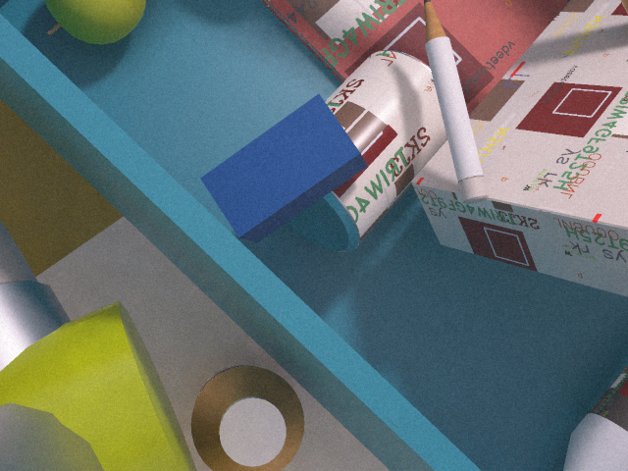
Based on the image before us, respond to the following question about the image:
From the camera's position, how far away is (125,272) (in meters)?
0.516

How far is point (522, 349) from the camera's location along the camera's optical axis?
538 mm

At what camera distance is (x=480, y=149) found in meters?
0.457

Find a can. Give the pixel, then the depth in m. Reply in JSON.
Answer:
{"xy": [388, 141], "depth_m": 0.453}

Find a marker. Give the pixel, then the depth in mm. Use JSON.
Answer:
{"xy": [453, 110], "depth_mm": 424}

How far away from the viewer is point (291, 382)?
0.519 m

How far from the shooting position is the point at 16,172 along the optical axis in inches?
20.39

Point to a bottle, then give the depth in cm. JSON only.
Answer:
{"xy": [247, 420], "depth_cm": 35.7}

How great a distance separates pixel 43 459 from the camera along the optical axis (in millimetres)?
278

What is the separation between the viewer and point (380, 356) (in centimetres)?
52.5

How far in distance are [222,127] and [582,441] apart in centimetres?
30.6

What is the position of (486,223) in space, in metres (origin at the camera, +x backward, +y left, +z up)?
(-0.442, -0.095, 0.007)

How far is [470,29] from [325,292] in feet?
0.691

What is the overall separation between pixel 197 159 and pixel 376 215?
0.140m

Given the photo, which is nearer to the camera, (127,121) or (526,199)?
(526,199)

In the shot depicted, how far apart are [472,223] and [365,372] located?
173 mm

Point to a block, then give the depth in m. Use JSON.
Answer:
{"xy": [284, 171], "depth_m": 0.396}

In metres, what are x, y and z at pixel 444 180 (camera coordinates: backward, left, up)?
(-0.451, -0.074, 0.031)

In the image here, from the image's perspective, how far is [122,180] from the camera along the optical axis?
32.9 cm

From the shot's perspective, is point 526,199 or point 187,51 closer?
point 526,199
